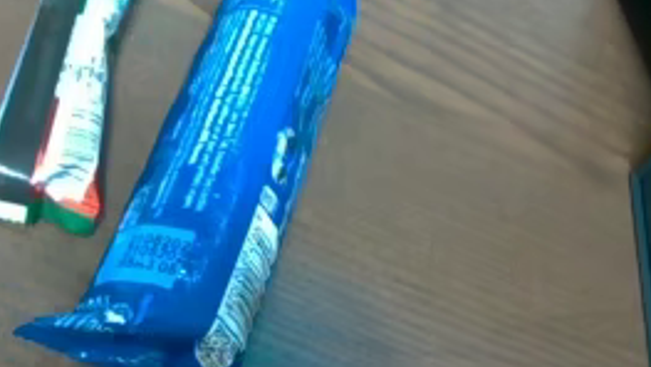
| larger camera distance the surface at 325,145 or the surface at 199,328 | the surface at 325,145 |
| the surface at 120,16 distance from lens | 26.2 cm |
| distance the surface at 120,16 to the surface at 246,306 | 11.7 cm |
